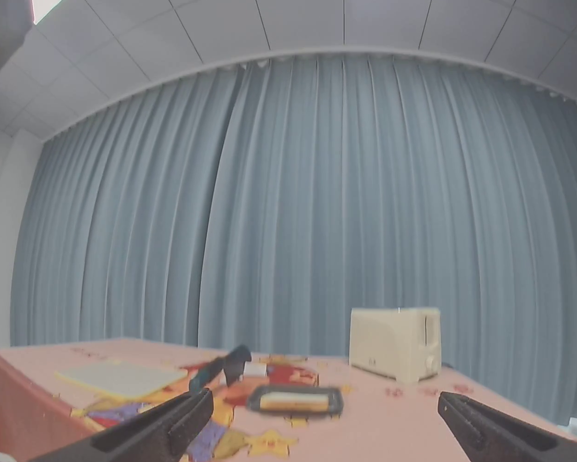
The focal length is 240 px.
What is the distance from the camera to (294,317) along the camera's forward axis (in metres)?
1.206

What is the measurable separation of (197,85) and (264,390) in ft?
7.826

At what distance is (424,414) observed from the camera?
251 mm

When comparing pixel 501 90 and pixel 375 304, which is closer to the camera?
pixel 375 304

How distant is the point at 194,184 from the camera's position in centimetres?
160.4

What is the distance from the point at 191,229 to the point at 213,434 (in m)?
1.379

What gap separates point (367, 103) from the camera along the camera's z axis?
5.087 ft

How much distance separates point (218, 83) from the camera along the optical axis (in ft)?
6.304

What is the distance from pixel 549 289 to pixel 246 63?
9.286ft

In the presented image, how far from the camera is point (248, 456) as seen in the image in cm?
18.9

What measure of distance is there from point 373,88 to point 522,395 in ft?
7.393

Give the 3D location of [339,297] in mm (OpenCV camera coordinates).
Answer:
(263, 340, 1191)

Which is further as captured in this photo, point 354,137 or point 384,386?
point 354,137

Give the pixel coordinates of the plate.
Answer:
(261,400)

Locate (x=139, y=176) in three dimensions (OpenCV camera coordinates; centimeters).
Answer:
(-116.2, -45.5, 177.2)

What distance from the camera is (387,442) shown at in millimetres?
196

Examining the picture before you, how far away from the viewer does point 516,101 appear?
4.372 feet

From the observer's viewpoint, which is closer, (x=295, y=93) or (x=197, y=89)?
(x=295, y=93)
